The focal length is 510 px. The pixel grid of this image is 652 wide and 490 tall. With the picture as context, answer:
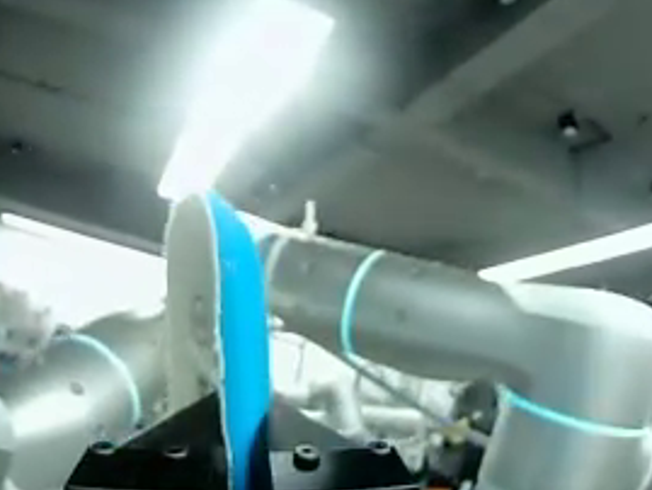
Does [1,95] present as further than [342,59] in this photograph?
Yes

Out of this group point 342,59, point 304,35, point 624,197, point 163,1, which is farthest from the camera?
point 624,197

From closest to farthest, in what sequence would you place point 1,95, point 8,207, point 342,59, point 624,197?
point 342,59, point 1,95, point 624,197, point 8,207

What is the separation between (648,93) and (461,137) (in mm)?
1059

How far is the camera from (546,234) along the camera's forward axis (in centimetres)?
362.8

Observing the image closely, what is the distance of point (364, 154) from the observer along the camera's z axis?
2.767 metres

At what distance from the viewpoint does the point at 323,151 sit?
3027 millimetres

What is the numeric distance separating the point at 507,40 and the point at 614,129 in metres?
1.223

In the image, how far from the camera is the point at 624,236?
3.061 metres

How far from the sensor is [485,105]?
253.0 cm

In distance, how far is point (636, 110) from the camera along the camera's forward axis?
229.8cm

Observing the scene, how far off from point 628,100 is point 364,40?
1.414 meters

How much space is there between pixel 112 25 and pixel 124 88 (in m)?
0.596

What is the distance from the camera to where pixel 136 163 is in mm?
3424

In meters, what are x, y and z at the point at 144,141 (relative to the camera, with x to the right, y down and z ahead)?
(-1.157, -0.662, 3.100)

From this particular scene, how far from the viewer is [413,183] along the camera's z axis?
3280 millimetres

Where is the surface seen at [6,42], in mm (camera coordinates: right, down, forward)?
(-1707, -1105, 2230)

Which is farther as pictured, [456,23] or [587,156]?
[587,156]

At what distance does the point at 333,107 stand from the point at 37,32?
63.91 inches

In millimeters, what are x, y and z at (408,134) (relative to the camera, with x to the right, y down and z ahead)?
(419, -539, 2493)

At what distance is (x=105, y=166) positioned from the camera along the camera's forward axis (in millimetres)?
3542

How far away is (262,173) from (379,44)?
1.517 m

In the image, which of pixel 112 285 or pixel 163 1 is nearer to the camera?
pixel 163 1
